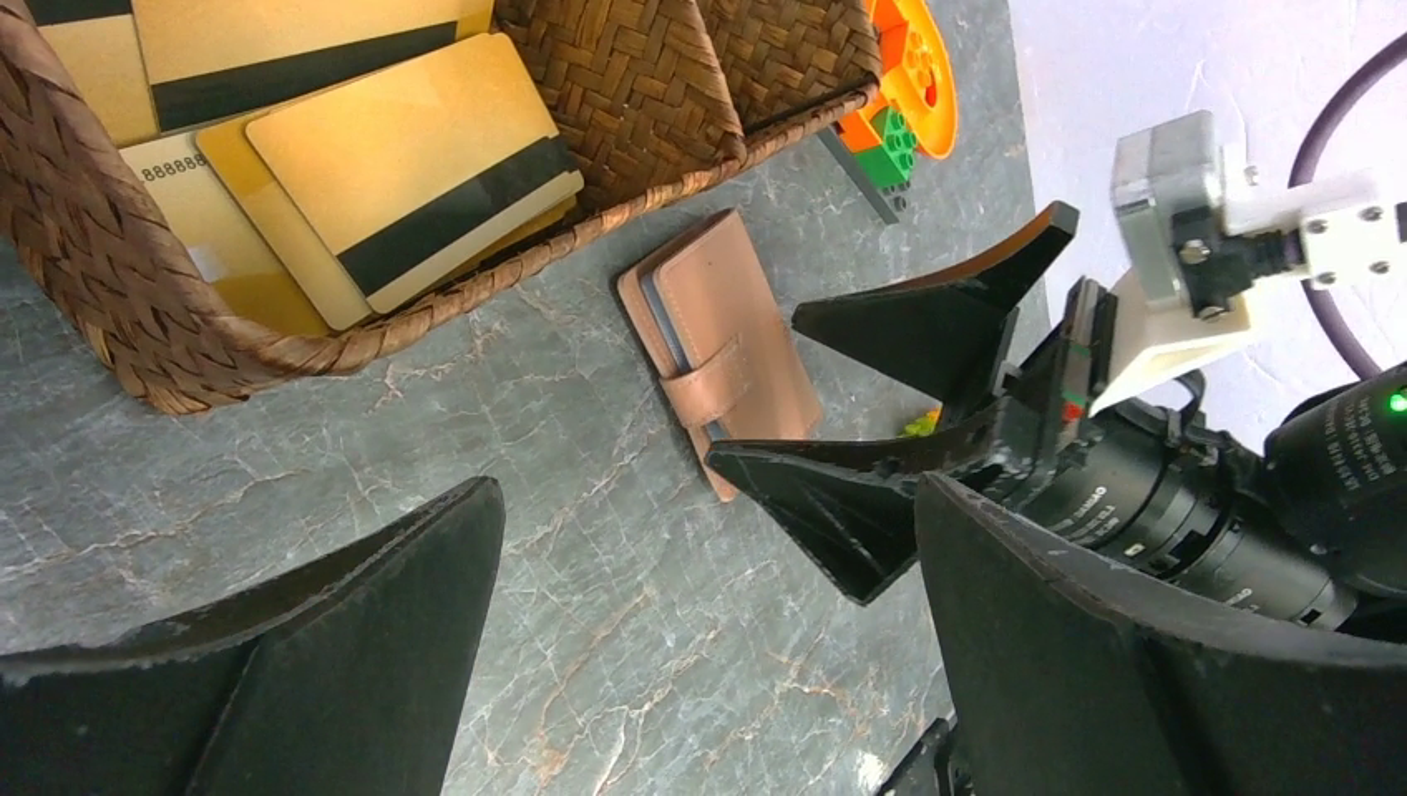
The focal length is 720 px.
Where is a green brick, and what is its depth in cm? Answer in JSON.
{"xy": [886, 161], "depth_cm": 39.9}
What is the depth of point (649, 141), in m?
0.231
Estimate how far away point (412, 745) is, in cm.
10.5
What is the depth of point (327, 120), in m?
0.183
